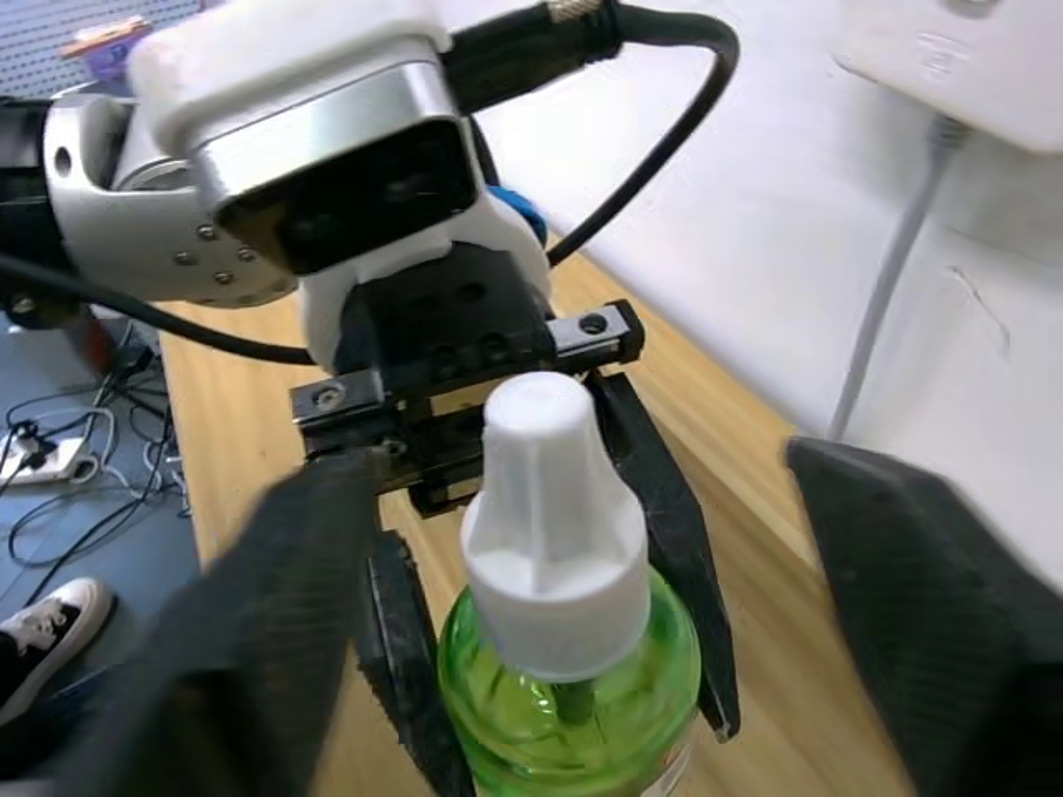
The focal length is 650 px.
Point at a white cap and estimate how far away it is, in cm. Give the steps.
Position in the image: (555, 527)
Edges: (462, 546), (642, 508)
Size in the image = sqrt((642 - 462)**2 + (546 - 508)**2) = 184 px
Actual size ~ 2.5 cm
Distance from the camera = focal length * actual size / size in the image = 650 * 2.5 / 184 = 8.8 cm
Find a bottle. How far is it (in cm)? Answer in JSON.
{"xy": [570, 660], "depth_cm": 9.2}
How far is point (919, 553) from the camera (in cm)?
7.1
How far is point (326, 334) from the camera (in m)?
0.159
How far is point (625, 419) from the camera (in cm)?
14.3
